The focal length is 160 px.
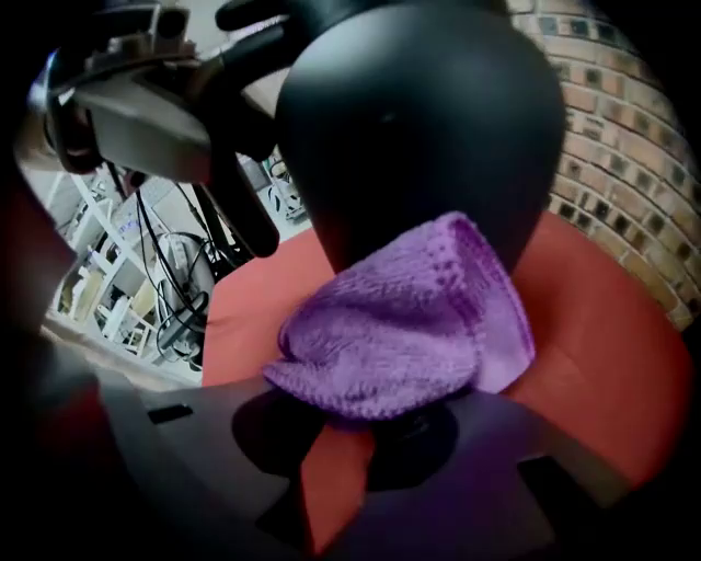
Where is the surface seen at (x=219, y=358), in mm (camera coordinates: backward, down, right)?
(-168, 105, -165)

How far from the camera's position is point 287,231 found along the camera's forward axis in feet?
7.060

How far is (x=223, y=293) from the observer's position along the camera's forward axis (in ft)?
0.865

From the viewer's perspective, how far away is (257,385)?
61 millimetres

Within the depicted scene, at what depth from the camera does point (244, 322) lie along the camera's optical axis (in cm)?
20.0

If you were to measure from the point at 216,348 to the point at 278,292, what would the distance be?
0.121 metres

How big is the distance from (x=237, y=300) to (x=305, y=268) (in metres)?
0.126

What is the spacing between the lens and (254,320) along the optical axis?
0.198 metres

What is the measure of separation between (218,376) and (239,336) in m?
0.057

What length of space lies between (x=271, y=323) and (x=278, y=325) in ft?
0.043

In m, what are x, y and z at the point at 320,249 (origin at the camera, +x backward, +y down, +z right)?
(-0.264, -0.046, -0.045)

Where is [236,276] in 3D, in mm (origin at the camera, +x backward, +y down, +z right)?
(-288, -2, -220)

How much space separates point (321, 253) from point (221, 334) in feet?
0.631

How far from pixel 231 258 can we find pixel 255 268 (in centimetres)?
29.4

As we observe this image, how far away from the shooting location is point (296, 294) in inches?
8.28

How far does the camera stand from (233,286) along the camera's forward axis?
267mm

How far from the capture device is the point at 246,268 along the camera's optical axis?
294 mm

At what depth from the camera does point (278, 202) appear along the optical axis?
195.5cm
